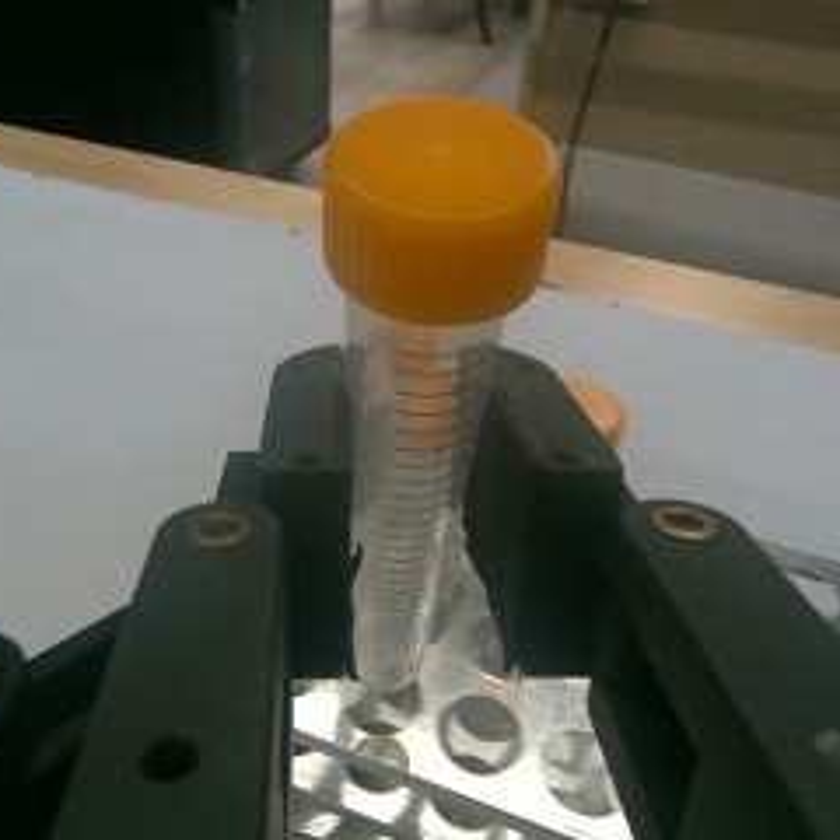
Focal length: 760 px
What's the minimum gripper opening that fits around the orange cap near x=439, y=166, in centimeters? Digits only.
1.9
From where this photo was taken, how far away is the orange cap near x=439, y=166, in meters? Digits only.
0.061
